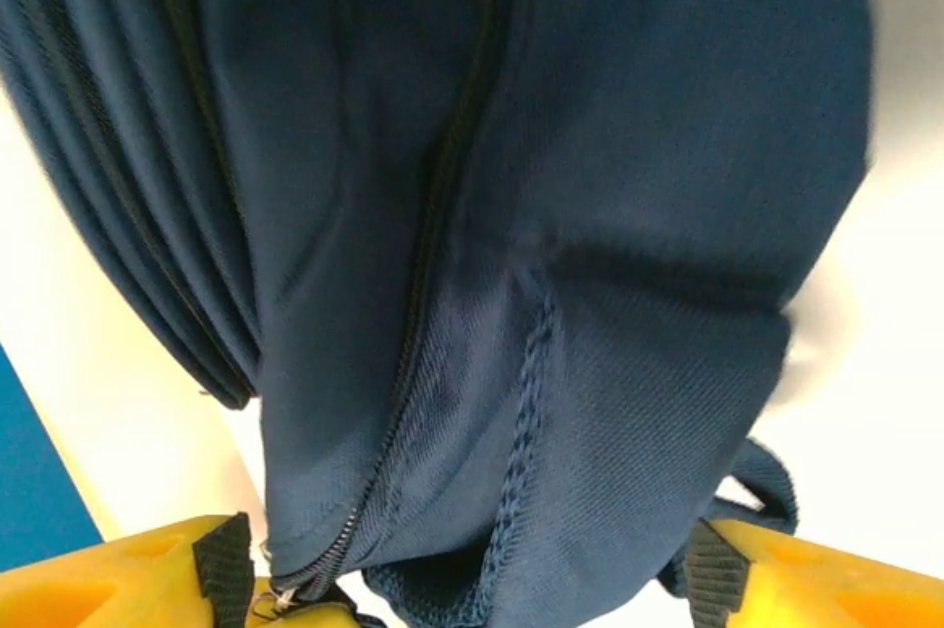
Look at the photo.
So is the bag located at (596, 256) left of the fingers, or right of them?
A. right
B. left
A
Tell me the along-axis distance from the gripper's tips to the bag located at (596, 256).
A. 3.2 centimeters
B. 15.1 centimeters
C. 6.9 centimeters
A
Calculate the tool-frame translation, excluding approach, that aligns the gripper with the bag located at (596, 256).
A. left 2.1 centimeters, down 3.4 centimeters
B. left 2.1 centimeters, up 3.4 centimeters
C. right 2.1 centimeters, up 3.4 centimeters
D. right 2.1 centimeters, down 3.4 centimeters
C
